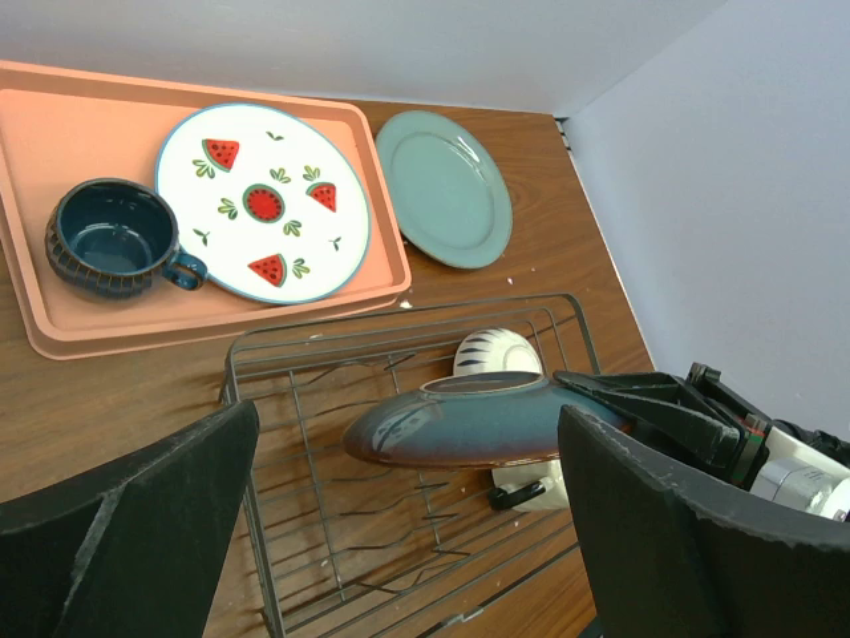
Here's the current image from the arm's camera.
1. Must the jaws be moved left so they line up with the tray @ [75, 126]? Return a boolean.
true
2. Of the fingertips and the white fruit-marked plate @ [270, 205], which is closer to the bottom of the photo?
the fingertips
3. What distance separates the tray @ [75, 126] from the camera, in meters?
0.416
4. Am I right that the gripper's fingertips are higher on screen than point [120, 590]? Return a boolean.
true
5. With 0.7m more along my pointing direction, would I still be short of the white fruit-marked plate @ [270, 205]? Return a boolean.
false
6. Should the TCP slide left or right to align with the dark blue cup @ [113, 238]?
left
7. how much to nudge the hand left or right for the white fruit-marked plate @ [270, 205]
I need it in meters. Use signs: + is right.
-0.145
